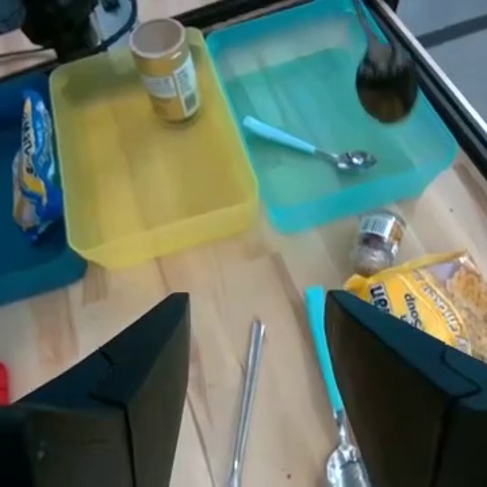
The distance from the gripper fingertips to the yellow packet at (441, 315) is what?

30.7 cm

